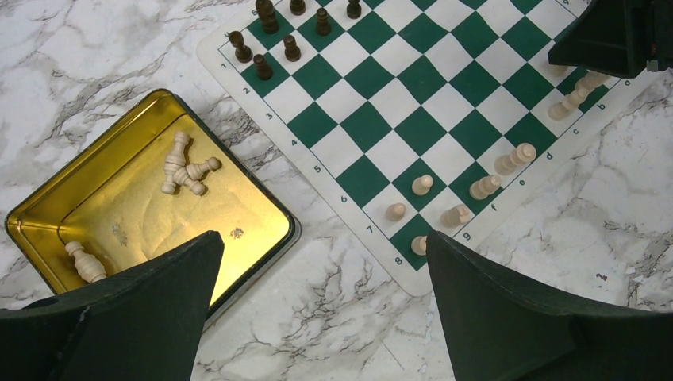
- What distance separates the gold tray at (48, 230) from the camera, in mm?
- 304 mm
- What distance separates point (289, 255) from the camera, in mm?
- 310 mm
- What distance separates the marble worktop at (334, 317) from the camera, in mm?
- 299 mm
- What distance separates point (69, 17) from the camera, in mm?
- 367 mm
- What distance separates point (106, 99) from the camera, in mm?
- 346 mm
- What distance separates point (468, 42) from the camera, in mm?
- 343 mm
